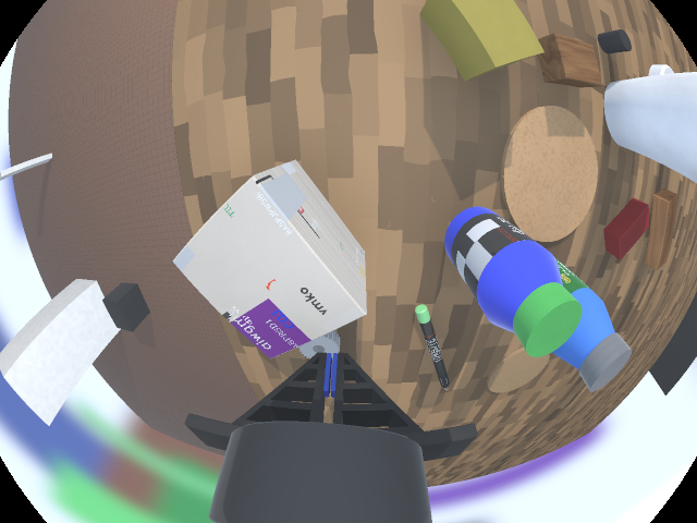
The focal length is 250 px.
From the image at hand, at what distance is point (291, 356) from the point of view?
0.710ft

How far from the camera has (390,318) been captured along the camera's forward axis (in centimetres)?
18.9

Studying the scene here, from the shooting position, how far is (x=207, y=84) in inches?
4.40

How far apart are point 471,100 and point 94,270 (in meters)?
2.525

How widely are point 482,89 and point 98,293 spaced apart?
8.555ft

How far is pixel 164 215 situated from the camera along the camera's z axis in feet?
3.542

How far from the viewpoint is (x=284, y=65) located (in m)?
0.109

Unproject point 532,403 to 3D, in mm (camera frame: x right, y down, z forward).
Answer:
(292, 226, 273)

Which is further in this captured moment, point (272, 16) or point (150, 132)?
point (150, 132)

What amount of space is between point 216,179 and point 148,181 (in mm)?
1357

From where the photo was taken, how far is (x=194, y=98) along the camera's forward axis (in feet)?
0.380

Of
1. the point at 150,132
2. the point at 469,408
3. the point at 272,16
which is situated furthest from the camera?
the point at 150,132

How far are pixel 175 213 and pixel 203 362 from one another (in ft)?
4.057

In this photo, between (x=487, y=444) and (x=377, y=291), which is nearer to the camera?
(x=377, y=291)

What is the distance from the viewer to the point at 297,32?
0.098m

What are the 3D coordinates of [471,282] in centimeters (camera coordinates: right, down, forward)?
(6.2, 1.1, 11.6)

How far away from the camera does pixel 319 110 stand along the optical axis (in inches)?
4.83

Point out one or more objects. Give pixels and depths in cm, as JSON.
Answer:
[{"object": "gear", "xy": [326, 341], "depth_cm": 18.8}, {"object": "block", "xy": [481, 34], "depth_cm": 6.7}, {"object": "pencil", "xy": [432, 344], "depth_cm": 19.0}, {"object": "coaster", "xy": [549, 173], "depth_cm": 12.4}, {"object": "box", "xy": [278, 262], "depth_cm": 9.5}, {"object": "bottle", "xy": [512, 280], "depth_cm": 8.7}]
